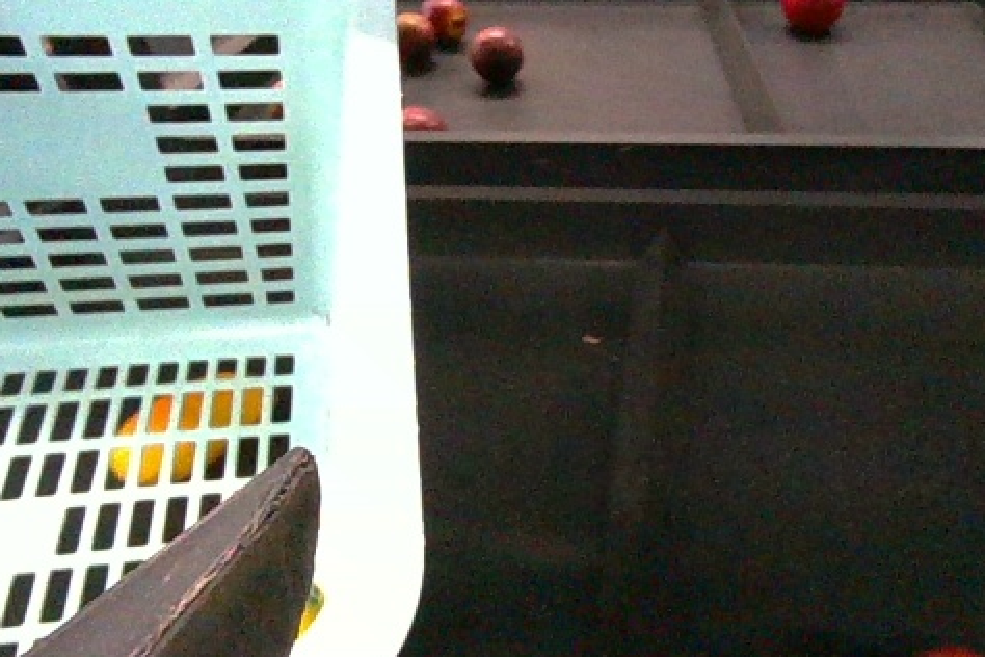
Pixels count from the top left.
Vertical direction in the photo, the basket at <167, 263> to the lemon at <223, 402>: down.
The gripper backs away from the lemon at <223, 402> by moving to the right.
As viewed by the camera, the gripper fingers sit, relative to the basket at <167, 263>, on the right.
